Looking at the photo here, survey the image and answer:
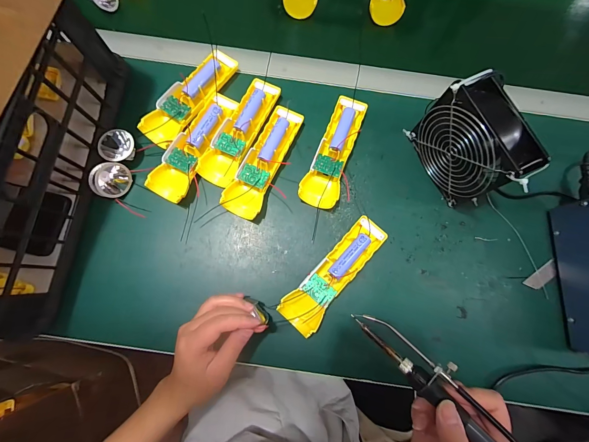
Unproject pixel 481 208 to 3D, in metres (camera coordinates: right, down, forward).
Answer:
(0.257, -0.017, 0.387)

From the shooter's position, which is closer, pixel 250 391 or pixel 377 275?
pixel 377 275

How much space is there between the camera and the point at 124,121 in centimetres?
40.0

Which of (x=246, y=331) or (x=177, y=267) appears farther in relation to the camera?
(x=177, y=267)

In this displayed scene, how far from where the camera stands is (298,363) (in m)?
0.342

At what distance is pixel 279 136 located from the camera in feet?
1.233

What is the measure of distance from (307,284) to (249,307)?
0.074 meters

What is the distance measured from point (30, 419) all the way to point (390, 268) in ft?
1.836

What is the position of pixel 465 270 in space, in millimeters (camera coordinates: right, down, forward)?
(227, 65, 373)

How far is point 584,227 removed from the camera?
337mm

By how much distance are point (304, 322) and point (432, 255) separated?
192mm

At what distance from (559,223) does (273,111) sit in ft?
1.345

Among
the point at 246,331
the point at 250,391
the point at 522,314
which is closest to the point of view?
the point at 246,331

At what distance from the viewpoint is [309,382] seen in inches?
15.65

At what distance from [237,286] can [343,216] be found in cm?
16.8

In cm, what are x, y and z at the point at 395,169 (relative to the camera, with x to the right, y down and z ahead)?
(14.4, -7.3, 40.0)

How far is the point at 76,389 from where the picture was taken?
51.3cm

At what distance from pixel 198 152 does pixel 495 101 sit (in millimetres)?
357

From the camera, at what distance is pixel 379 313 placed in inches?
14.05

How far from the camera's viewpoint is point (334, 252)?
0.359m

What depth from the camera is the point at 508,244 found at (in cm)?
37.7

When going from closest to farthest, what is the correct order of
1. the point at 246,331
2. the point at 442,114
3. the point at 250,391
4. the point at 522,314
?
1. the point at 246,331
2. the point at 442,114
3. the point at 522,314
4. the point at 250,391
